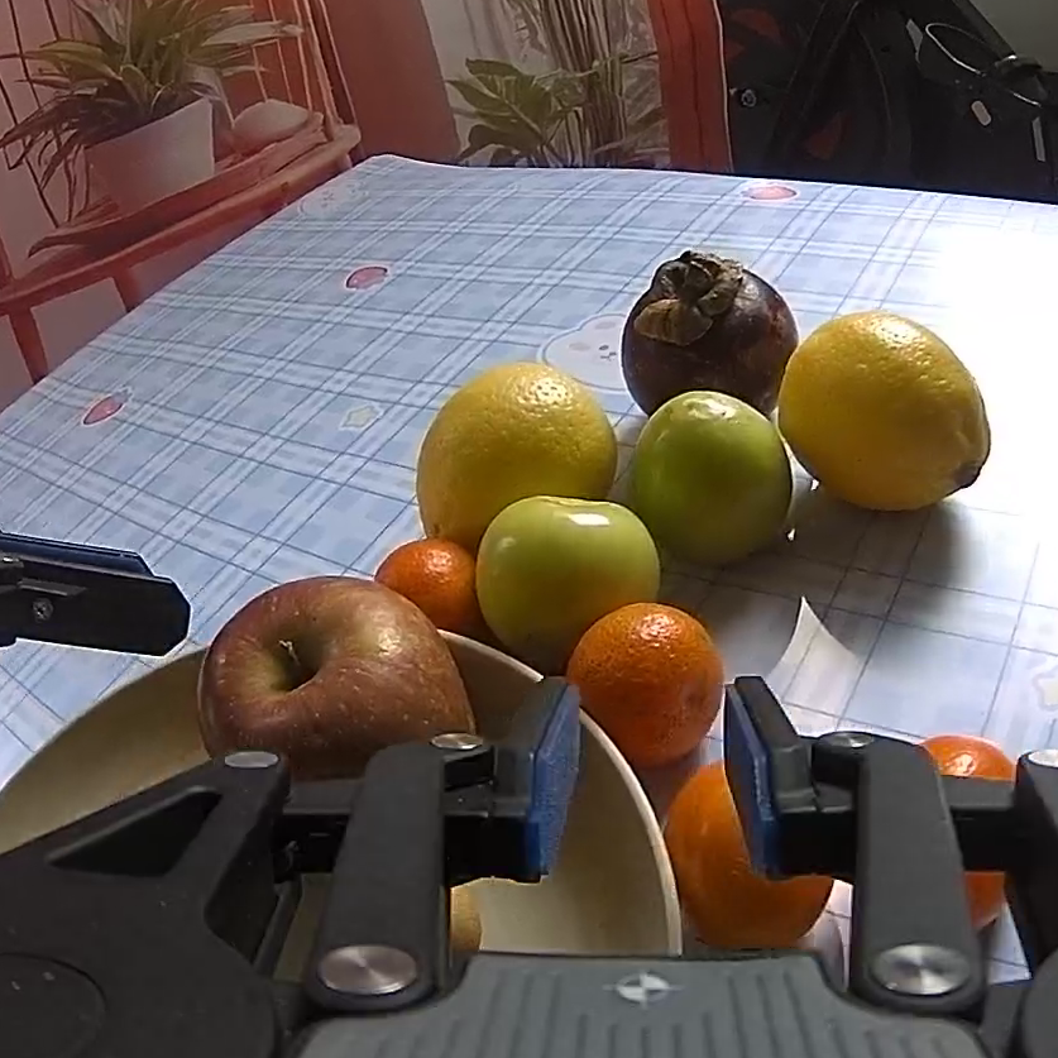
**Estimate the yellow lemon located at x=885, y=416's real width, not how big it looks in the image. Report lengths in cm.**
roughly 5.3 centimetres

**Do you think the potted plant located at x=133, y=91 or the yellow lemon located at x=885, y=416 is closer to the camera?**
the yellow lemon

